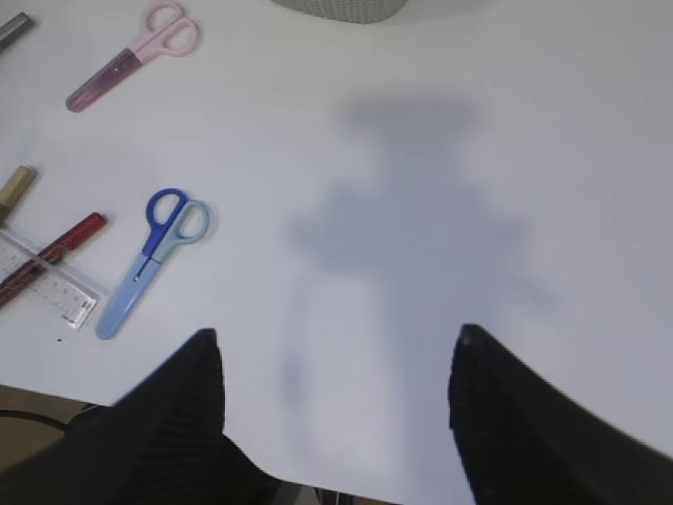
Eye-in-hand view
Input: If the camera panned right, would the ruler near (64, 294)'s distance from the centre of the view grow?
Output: yes
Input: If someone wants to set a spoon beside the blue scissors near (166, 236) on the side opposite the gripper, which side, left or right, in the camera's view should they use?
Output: left
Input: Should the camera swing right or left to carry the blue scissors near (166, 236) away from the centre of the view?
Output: right
